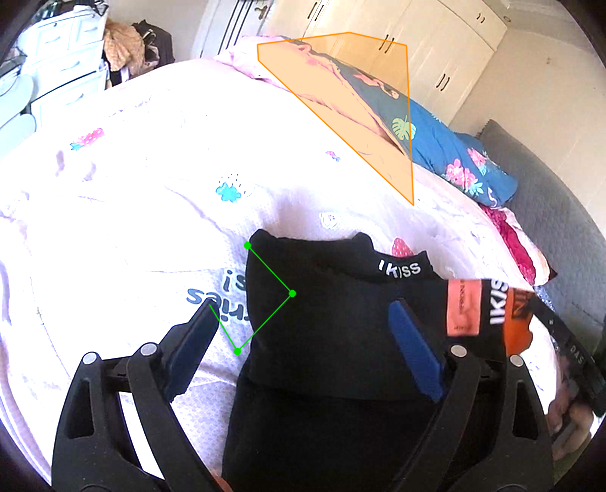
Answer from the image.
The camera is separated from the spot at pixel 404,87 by 80.6 in.
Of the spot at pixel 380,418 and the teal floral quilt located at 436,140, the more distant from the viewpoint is the teal floral quilt located at 436,140.
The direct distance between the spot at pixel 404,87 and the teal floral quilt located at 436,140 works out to 71.8 in.
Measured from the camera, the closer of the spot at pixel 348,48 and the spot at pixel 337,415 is the spot at pixel 337,415.
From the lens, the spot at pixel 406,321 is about 3.6 in away.
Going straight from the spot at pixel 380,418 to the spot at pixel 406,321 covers 6.2 in.
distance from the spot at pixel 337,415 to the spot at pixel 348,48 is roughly 108.1 in
